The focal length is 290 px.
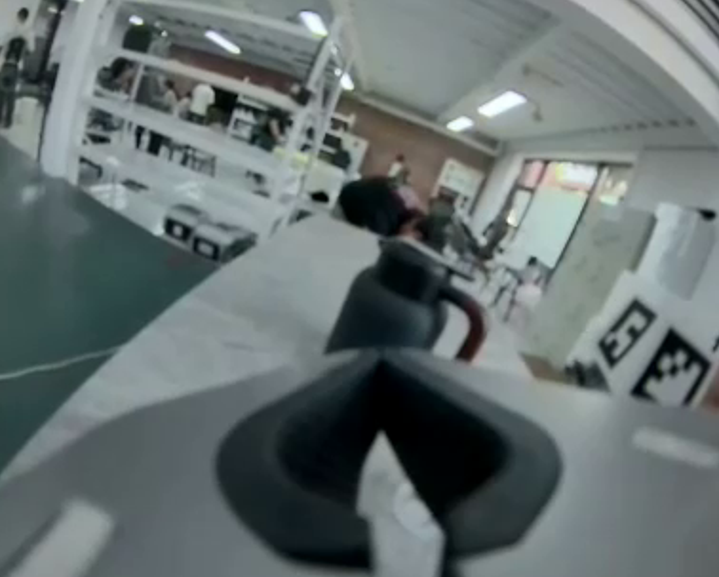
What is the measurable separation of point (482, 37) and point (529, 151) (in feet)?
9.518

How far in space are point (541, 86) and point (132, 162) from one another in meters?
4.254

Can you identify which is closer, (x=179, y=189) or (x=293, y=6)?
(x=179, y=189)

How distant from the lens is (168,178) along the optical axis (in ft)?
5.915

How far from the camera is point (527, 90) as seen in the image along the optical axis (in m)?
2.651

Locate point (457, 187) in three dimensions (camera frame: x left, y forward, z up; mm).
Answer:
(-1765, 4694, 1748)

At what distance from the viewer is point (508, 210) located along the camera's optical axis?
457.9 centimetres

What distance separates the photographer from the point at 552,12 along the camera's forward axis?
982 millimetres

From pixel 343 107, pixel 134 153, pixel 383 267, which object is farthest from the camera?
pixel 343 107

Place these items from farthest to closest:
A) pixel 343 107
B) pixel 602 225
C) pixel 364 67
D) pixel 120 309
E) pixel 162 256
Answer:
pixel 343 107, pixel 364 67, pixel 602 225, pixel 162 256, pixel 120 309

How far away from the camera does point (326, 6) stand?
2304 mm

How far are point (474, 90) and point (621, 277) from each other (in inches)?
113.49

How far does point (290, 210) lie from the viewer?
6.827 ft

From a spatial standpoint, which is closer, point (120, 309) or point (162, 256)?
point (120, 309)

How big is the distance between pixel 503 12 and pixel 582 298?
2.767 m

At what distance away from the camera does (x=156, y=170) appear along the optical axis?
183.7 cm

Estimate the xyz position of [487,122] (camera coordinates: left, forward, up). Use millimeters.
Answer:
(-2203, 3988, 2707)

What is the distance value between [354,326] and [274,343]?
0.153m

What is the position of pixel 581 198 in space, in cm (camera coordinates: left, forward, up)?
(-334.4, 347.1, 116.6)

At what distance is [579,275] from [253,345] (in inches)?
127.61

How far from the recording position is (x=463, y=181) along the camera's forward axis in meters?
4.634

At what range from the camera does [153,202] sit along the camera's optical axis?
238.6 cm

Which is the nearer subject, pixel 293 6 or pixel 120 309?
pixel 120 309
